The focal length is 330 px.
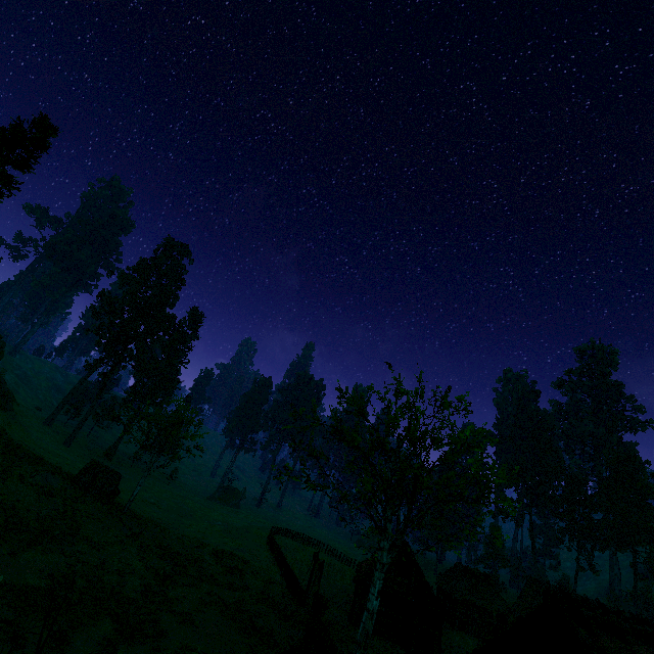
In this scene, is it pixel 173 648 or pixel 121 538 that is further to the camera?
pixel 121 538

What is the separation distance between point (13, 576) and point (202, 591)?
10.7 metres

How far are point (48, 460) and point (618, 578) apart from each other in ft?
315

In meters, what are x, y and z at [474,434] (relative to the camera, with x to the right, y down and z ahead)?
(7.41, 5.41, 16.41)

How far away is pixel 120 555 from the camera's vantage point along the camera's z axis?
21062mm

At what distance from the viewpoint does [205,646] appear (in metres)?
15.8

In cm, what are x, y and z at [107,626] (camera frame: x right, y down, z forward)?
(-947, 1296, 1413)

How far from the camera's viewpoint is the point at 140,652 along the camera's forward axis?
1366 cm

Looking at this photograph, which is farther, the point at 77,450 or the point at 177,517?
the point at 77,450

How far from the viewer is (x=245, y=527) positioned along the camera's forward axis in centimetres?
4481

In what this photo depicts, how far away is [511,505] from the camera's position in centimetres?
1928

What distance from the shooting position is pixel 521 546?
76188 mm

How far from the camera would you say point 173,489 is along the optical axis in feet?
200

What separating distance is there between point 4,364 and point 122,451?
33.5 meters

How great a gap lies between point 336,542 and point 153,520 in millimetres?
50522

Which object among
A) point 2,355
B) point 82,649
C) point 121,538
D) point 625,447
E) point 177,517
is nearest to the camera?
point 82,649

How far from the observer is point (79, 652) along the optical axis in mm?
12219

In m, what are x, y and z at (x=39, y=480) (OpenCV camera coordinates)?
(-19.70, 10.53, 22.39)

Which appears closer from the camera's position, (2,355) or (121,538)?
(121,538)

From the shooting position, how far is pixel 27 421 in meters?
48.3

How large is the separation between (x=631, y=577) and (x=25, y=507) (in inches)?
4539

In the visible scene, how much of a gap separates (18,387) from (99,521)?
6847cm

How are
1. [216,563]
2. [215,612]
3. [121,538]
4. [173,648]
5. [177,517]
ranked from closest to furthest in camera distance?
[173,648], [215,612], [121,538], [216,563], [177,517]
